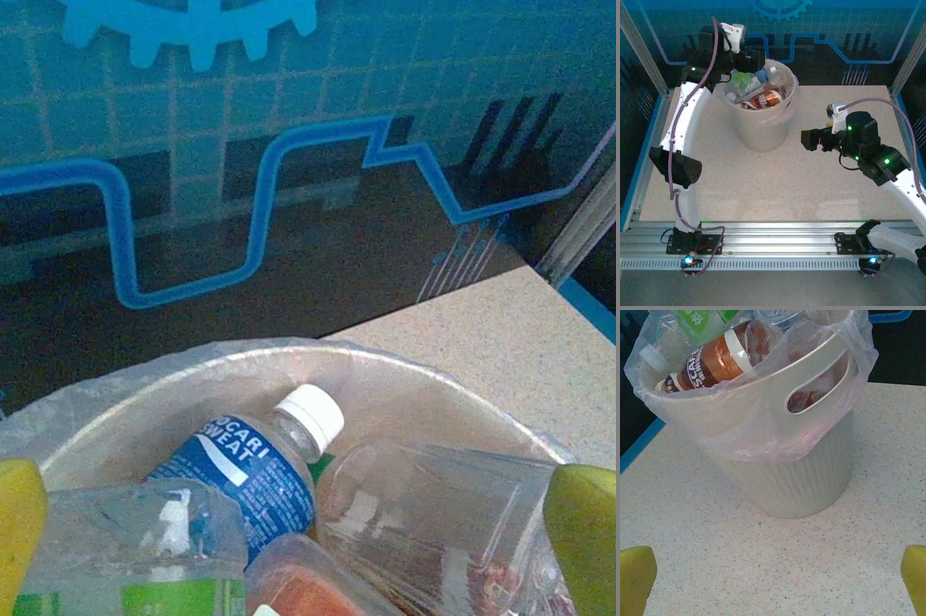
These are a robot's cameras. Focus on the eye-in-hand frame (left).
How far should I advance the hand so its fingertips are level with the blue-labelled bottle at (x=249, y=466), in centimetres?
7.8 centimetres.

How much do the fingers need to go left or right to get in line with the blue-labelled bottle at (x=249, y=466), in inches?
Left: 0.7 inches.

